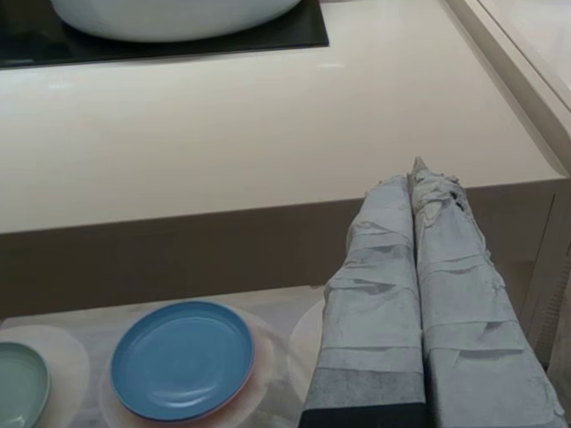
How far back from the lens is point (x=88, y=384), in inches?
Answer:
31.5 inches
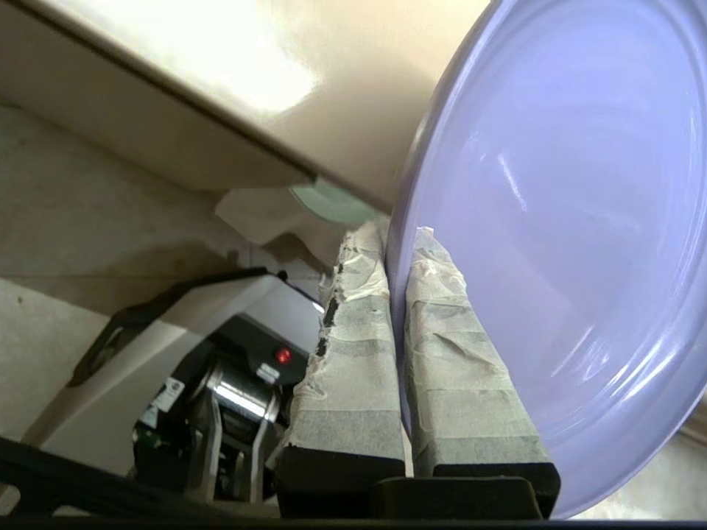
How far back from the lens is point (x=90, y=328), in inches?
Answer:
39.3 inches
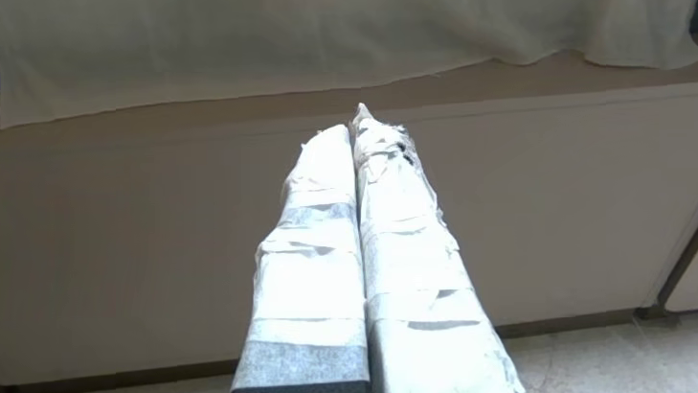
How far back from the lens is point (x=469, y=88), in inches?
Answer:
22.2 inches
